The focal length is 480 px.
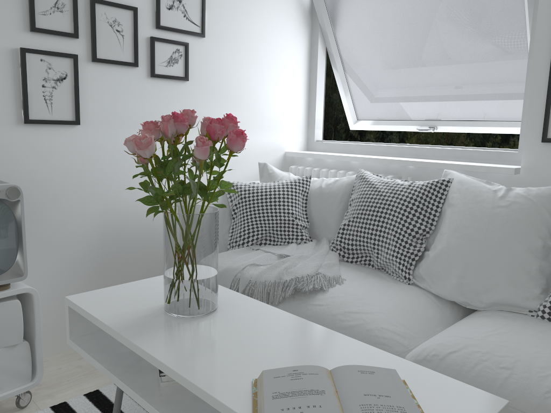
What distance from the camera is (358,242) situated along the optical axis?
218 centimetres

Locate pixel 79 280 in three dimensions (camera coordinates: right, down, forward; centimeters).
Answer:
(-93, 35, 226)

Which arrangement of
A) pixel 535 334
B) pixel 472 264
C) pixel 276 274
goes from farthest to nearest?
pixel 276 274, pixel 472 264, pixel 535 334

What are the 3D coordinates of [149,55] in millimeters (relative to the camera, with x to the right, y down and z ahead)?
(-621, -749, 2358)

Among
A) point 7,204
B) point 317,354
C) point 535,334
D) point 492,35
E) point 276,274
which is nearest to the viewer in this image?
point 317,354

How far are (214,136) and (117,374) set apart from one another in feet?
2.36

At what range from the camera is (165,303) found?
141cm

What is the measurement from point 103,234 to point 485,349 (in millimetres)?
1737

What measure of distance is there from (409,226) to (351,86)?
1540 mm

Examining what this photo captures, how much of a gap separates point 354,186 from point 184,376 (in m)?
1.55

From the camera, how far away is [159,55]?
2383mm

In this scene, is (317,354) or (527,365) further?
(527,365)

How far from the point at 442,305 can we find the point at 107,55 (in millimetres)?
1815

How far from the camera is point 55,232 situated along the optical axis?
215cm

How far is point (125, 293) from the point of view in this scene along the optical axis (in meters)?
1.57

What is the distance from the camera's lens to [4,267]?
1.68 meters

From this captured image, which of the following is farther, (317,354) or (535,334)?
(535,334)

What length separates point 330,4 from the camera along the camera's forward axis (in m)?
2.99

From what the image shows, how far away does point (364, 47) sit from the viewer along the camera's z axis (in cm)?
301

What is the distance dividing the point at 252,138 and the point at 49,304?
144 cm

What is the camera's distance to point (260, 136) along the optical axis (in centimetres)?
295

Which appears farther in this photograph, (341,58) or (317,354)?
(341,58)

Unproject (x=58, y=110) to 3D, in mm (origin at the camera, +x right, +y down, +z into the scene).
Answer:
(-947, -419, 2081)
